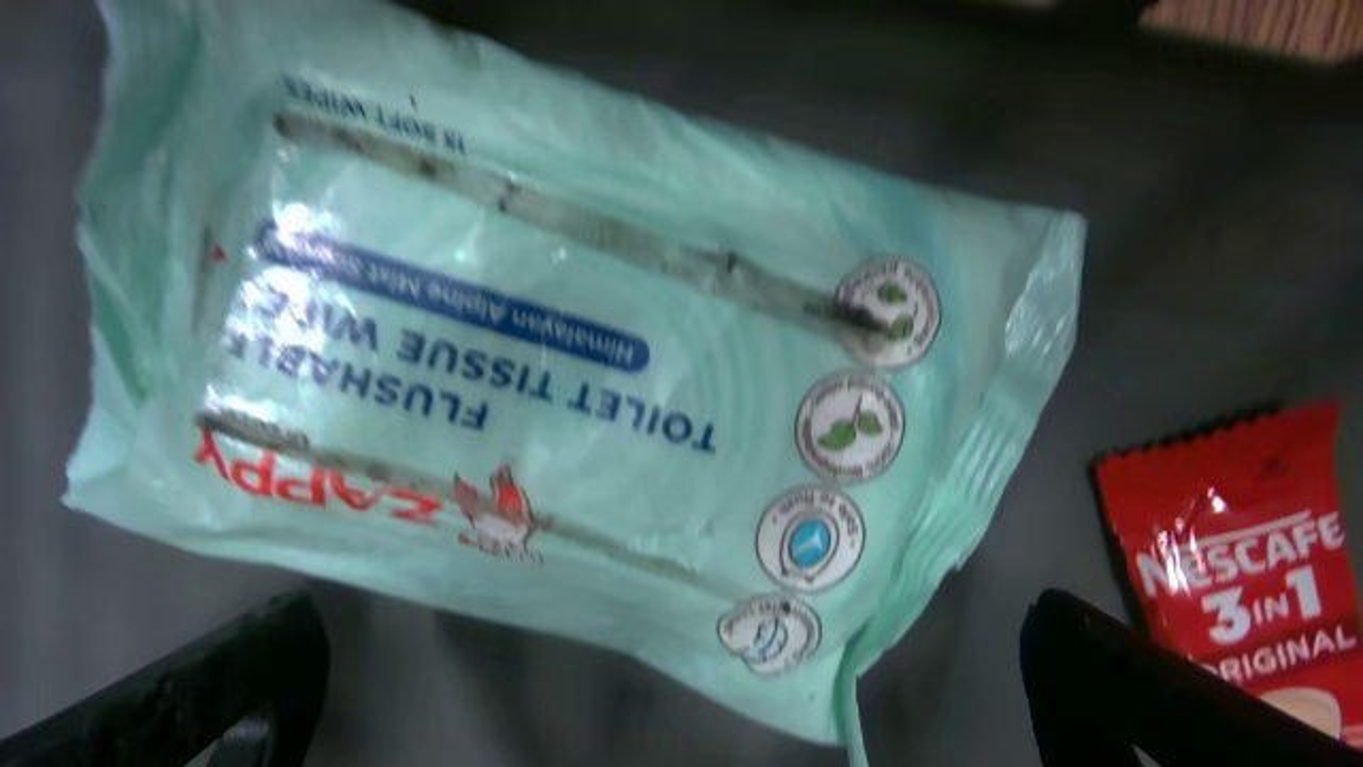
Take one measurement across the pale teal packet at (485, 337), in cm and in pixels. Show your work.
Actual size ≈ 12.3 cm
Opposite edges: (83, 215), (997, 494)
Size in pixels = √((997 - 83)² + (494 - 215)²) = 956 px
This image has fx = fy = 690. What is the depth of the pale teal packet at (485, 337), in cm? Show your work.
Distance from the camera = focal length · actual size / size in pixels = 690 · 12.3 / 956 = 8.9 cm
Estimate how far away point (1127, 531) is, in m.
0.108
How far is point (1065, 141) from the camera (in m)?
0.101
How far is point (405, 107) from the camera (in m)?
0.076
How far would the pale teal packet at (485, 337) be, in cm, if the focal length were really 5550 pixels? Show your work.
Distance from the camera = focal length · actual size / size in pixels = 5550 · 12.3 / 956 = 71.4 cm
